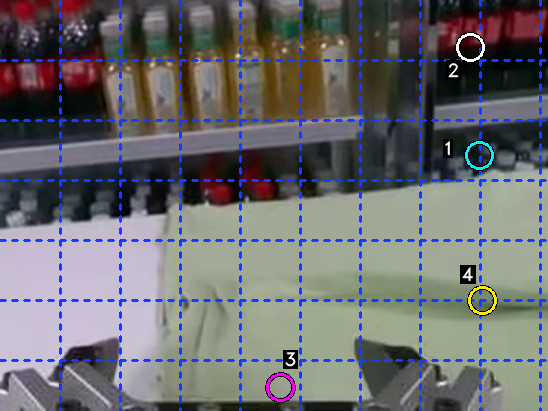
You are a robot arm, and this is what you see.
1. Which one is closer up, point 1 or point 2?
point 2
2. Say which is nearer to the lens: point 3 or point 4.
point 3
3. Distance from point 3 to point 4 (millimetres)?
about 136 millimetres
